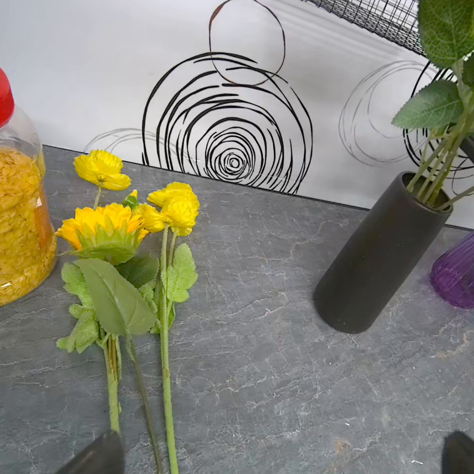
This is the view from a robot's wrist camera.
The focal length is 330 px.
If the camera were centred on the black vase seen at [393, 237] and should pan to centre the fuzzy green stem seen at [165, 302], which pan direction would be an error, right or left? Right
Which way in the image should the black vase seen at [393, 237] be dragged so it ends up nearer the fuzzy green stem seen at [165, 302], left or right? Left
